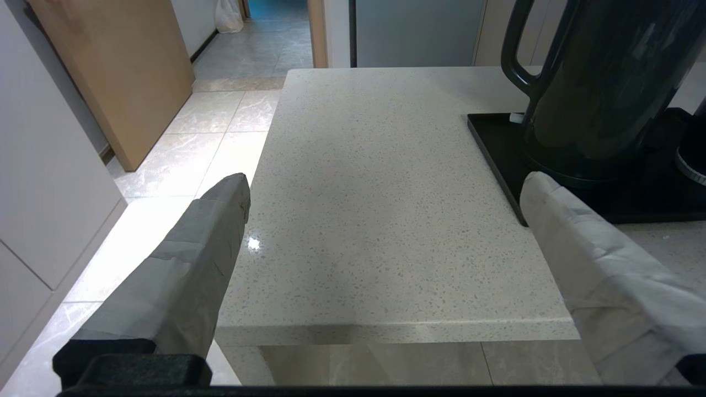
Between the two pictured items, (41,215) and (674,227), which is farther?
(41,215)

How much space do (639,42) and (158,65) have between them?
246.5 cm

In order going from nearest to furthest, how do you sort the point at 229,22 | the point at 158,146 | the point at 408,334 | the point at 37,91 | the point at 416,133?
the point at 408,334 → the point at 416,133 → the point at 37,91 → the point at 158,146 → the point at 229,22

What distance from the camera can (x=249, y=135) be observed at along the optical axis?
2195 millimetres

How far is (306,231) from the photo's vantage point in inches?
17.14

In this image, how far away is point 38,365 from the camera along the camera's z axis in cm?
117.7

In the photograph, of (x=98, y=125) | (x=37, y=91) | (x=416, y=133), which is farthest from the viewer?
(x=98, y=125)

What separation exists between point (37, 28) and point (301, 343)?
1832mm

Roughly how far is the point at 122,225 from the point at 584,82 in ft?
5.82

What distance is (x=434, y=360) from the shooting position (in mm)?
1015

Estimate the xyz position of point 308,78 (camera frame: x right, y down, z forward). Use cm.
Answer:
(-9.6, -26.3, 75.3)

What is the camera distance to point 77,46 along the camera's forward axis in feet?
4.99

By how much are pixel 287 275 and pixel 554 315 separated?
0.27 m

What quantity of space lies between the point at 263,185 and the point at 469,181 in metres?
0.29

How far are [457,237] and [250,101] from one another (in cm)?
242.3

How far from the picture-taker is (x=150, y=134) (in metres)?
2.07

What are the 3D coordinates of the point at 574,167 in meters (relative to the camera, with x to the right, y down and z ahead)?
(0.283, -0.046, 0.454)

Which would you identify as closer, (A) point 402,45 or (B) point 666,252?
(B) point 666,252

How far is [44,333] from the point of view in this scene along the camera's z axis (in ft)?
4.12

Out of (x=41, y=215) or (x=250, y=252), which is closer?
(x=250, y=252)

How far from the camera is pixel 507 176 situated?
0.49 m

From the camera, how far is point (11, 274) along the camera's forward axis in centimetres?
117.1

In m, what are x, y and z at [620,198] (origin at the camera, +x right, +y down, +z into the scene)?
(0.345, -0.006, 0.456)
